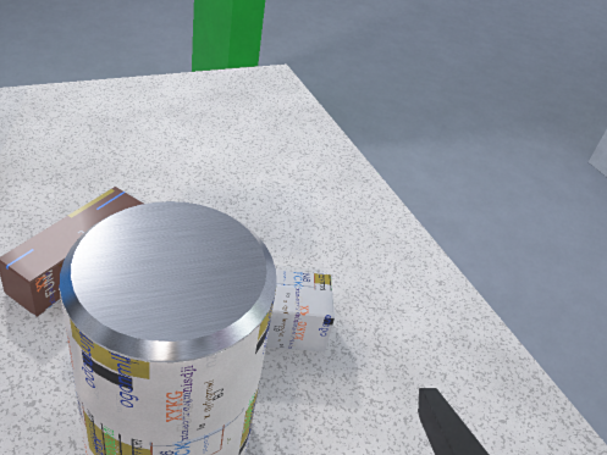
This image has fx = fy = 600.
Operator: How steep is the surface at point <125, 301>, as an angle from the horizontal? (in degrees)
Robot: 0
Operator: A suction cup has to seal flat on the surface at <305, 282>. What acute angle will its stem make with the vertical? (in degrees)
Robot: 0
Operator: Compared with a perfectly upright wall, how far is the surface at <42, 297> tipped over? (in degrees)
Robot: 0
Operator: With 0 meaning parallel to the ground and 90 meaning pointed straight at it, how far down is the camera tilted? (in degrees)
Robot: 41
